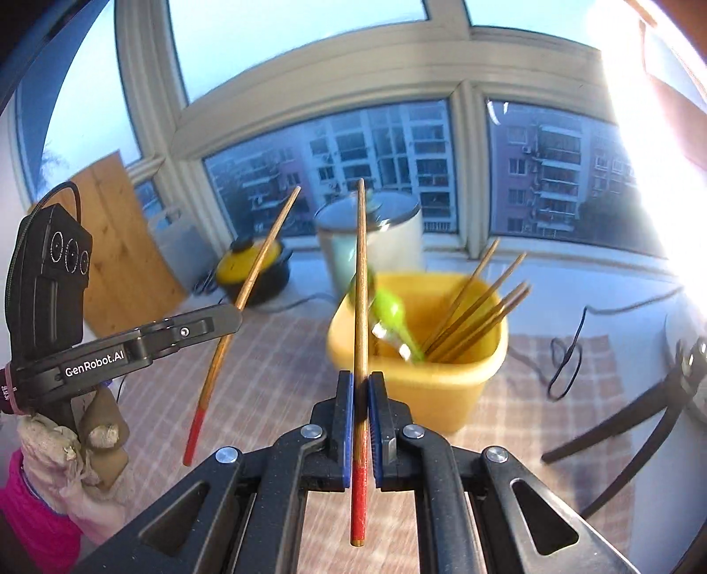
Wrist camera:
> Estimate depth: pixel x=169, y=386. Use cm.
40
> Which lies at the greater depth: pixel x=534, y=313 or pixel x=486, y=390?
pixel x=534, y=313
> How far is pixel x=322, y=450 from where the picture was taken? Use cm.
7
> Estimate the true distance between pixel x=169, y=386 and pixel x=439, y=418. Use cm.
45
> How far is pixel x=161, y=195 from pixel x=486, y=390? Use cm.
85
